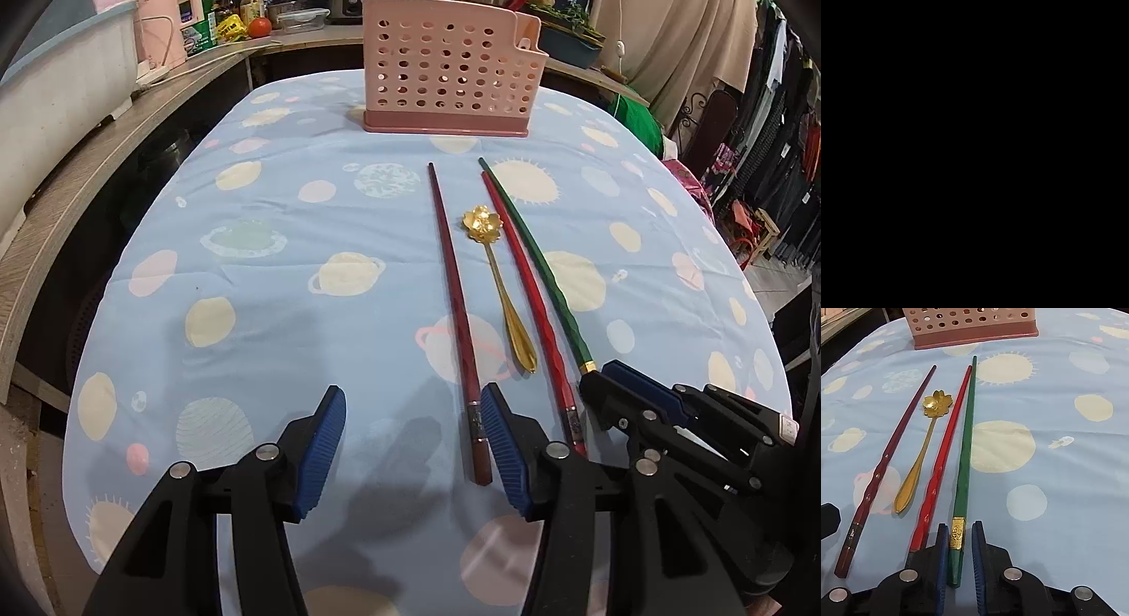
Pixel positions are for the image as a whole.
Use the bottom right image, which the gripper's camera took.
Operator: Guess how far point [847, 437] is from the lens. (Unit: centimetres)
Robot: 20.4 cm
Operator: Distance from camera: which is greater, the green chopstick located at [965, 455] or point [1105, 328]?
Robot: Point [1105, 328]
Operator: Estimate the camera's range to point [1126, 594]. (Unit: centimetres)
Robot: 8.7 cm
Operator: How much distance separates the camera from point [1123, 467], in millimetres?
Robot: 134 mm
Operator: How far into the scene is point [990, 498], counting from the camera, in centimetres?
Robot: 13.9 cm
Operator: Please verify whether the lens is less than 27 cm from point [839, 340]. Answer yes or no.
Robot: No
